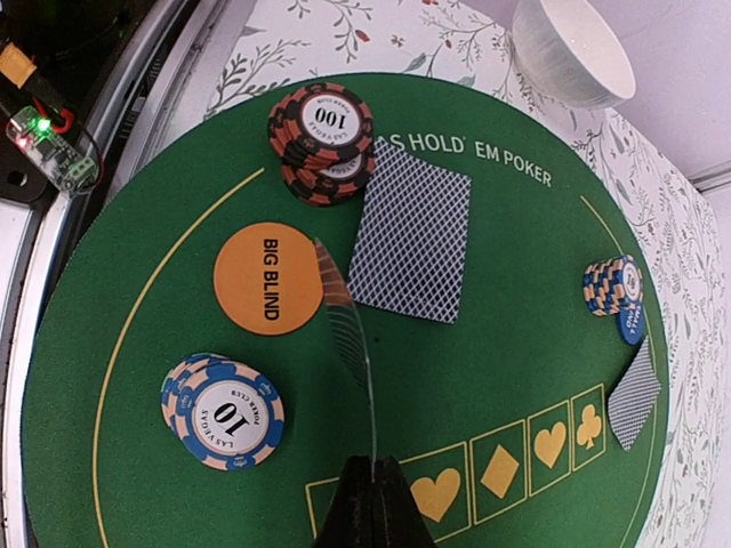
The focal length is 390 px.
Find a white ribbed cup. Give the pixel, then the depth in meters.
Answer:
[571,51], 0.202 meters

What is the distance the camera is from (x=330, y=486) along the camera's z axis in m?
0.158

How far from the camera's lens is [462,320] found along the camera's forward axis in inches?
7.93

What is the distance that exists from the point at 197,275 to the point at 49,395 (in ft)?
0.276

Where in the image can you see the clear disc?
[352, 337]

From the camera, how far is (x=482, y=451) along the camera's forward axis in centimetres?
19.4

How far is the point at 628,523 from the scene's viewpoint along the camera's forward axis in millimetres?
247

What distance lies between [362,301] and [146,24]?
191 mm

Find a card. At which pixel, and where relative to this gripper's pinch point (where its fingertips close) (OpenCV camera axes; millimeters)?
[410,232], offset (20, -72, 101)

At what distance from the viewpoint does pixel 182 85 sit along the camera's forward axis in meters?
0.171

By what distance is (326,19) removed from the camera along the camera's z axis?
20.4 centimetres

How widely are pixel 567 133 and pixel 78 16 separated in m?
0.342

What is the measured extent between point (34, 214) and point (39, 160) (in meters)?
0.025

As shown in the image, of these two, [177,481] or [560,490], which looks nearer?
[177,481]

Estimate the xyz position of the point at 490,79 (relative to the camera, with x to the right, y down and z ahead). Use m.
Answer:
(0.091, -0.142, 0.253)

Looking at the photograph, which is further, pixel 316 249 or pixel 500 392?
pixel 500 392

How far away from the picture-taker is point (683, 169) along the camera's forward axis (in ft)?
1.561

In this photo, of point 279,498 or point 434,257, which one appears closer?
point 279,498

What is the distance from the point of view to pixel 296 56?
0.191 m

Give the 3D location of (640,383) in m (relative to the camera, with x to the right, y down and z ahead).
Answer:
(0.229, 0.094, 0.262)
